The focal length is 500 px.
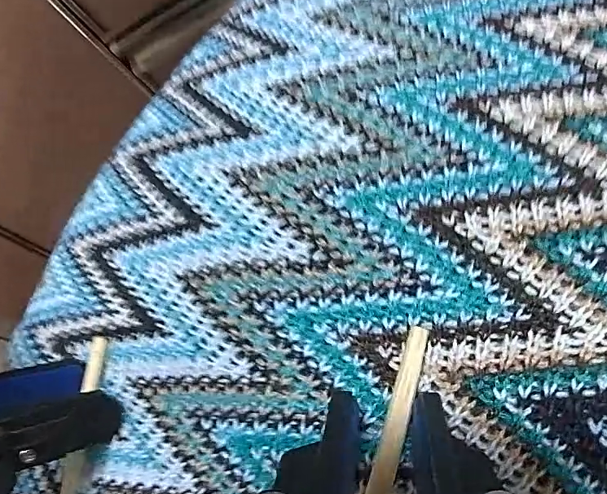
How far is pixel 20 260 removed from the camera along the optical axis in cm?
54.6

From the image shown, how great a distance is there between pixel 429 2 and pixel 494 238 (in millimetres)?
100

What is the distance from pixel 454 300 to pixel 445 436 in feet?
0.134

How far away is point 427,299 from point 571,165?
2.18 inches

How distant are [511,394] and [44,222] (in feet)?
1.711

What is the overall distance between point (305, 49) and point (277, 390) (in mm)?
126

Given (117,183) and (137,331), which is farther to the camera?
(117,183)

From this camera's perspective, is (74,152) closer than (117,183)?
No

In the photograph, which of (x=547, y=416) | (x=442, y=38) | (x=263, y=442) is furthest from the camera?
(x=442, y=38)

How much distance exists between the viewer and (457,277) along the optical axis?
127 mm

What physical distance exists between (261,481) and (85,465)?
2.95 inches

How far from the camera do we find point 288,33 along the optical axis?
0.633 ft

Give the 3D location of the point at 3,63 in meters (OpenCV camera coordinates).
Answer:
(-0.237, -0.142, 0.321)

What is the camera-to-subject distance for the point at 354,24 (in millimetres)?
180

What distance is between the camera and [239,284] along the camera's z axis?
6.14 inches

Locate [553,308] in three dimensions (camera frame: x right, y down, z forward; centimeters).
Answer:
(6.1, 1.5, 11.2)

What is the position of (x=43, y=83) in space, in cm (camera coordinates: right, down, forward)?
(-21.2, -13.1, 35.0)

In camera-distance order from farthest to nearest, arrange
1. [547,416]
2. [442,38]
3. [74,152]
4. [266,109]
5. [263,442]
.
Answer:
1. [74,152]
2. [266,109]
3. [442,38]
4. [263,442]
5. [547,416]

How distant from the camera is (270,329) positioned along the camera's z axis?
0.145 metres

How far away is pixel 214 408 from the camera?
143mm

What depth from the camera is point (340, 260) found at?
0.144 meters

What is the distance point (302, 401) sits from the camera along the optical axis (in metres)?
0.133
